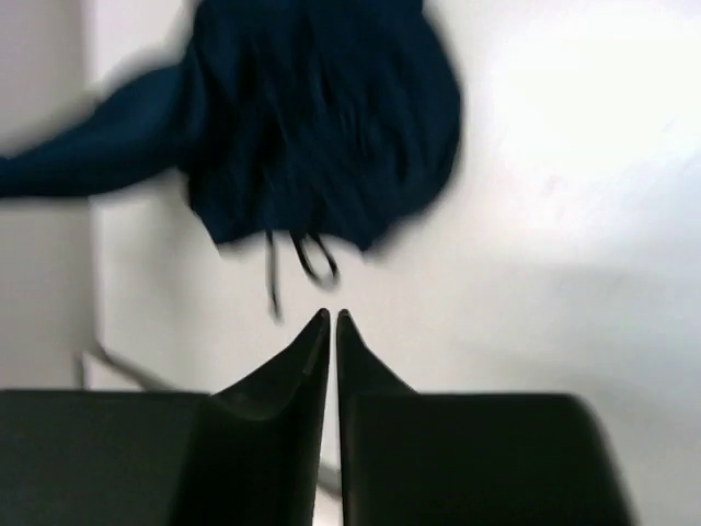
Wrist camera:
### From this vantage point, how far off is the spot at pixel (278, 189)?
Approximately 416 millimetres.

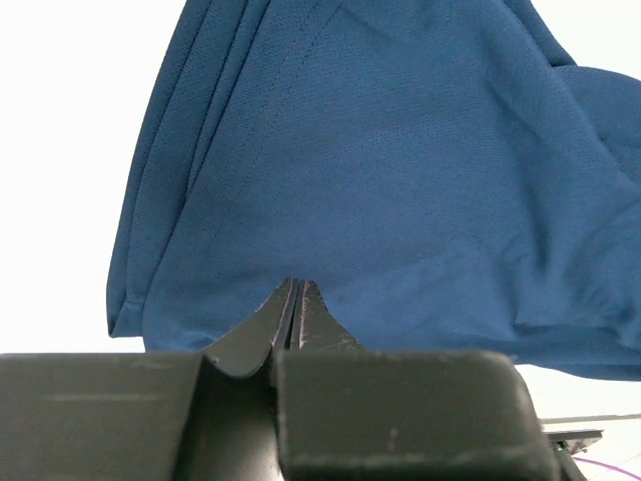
### From this vantage point, how far off is the spot at pixel (416, 116)?
Approximately 172 millimetres.

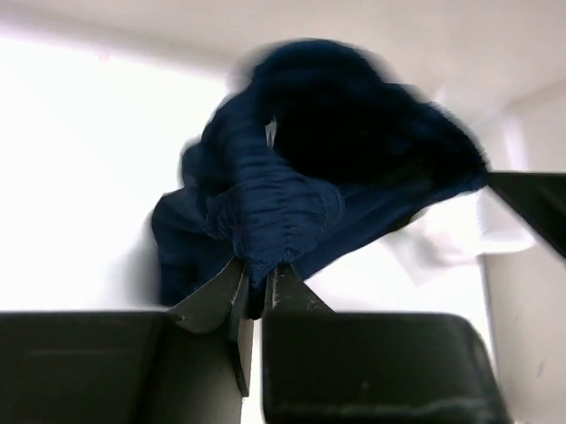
### From this vantage point, how far off is the spot at pixel (209, 297)?
Approximately 89 millimetres.

